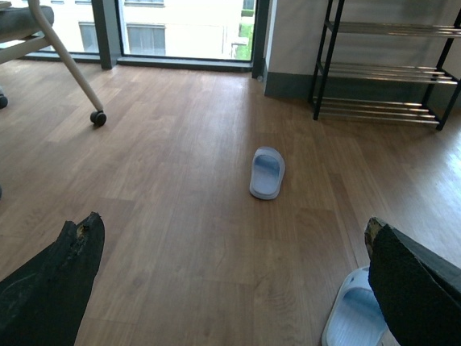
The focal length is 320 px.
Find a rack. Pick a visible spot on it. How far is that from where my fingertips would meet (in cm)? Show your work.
Where the fingertips would meet: pixel (230, 224), depth ≈ 10.2 cm
Rack: pixel (409, 112), depth ≈ 128.9 cm
Forward = object depth - fingertip depth = 128.9 - 10.2 = 118.7 cm
Right of the fingertips ≈ 83.1 cm
Down from the fingertips ≈ -20.0 cm
Total distance = sqrt(forward^2 + right^2 + down^2) = sqrt(118.7^2 + 83.1^2 + (-20.0)^2) = 146.3 cm
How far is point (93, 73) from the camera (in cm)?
169.5
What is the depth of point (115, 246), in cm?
72.6
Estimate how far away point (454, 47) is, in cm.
123.4
